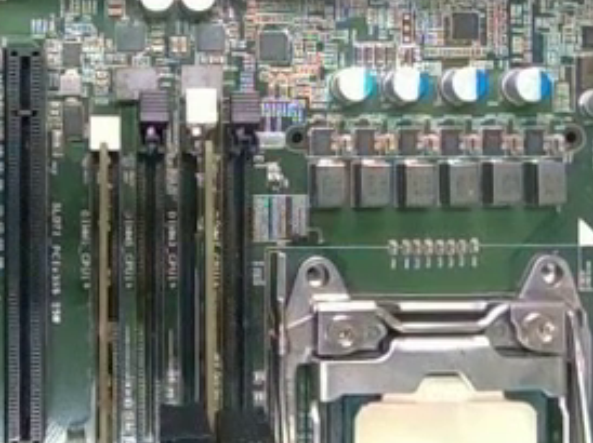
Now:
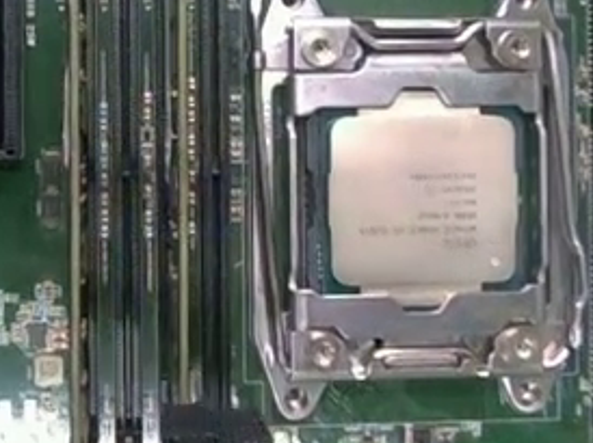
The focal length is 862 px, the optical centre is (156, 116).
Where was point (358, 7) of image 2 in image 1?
[382, 284]
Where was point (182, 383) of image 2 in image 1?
out of view
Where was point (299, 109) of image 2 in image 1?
[323, 395]
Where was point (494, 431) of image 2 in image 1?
out of view
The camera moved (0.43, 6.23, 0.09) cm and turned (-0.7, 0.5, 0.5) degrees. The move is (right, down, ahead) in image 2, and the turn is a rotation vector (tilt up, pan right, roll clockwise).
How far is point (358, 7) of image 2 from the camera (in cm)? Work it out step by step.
Match in image 1: (382, 284)
Lens distortion: small
With the camera's turn undone = (382, 284) rotated by (0.7, -0.5, -0.5) degrees = (375, 271)
Disparity in y = 271 - 7 = 264 px
Pixels from centre = 271 - 116 = 155 px
Depth = (focal length * move down - pixels from centre * move ahead) / disparity = (862 * 6.23 - 155 * 0.09) / 264 = (5370.26 - 13.95) / 264 = 5356.31 / 264 = 20.3 cm
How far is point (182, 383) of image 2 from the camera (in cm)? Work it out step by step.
Match in image 1: out of view, so can't triangulate
Depth: about 19.8 cm
